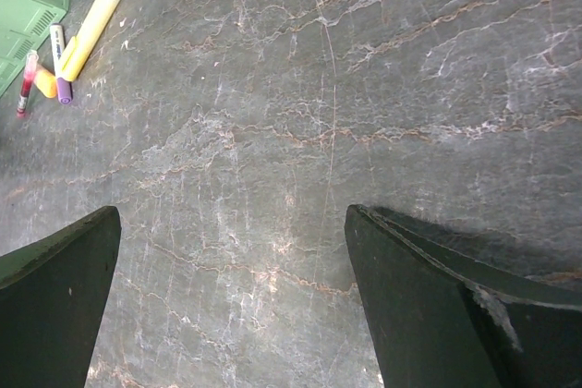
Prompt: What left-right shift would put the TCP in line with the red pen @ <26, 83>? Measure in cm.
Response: Left 25.1 cm

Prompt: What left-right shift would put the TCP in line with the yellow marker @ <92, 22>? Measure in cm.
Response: Left 13.0 cm

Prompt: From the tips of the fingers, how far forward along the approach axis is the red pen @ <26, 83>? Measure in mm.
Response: 297 mm

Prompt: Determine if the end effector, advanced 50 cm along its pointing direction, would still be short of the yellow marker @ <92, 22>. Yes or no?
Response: No

